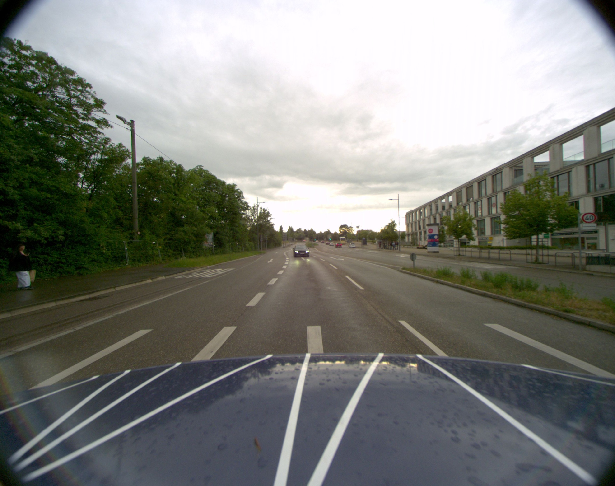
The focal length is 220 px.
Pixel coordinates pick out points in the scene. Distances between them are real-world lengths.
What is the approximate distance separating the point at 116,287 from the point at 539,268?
75.0 ft

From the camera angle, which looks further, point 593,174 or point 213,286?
point 593,174

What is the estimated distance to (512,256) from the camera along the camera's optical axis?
21.3 m

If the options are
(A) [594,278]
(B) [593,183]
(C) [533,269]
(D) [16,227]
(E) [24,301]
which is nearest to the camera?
(E) [24,301]

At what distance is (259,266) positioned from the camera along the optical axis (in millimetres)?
17157

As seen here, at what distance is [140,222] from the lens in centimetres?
2118

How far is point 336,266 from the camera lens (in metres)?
14.6

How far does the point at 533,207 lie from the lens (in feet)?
50.7

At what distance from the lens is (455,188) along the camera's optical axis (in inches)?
2146

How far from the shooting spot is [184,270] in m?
13.8

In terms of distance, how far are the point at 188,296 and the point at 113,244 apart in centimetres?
1112

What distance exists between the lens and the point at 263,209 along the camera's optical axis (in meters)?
63.7

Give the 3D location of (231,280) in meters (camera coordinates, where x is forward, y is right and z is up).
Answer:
(10.71, -3.81, -1.76)

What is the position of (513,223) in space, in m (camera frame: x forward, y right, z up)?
(15.97, 15.13, 1.60)

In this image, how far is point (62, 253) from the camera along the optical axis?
37.9 ft

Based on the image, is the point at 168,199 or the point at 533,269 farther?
the point at 168,199

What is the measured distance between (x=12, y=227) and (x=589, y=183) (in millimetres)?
49140

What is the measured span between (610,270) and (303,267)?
53.1ft

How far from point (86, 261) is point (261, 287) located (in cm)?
1163

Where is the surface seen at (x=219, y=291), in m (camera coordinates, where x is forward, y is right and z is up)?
(8.23, -3.41, -1.75)

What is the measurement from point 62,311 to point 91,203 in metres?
13.9

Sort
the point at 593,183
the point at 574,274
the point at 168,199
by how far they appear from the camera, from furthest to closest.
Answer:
the point at 593,183 → the point at 168,199 → the point at 574,274
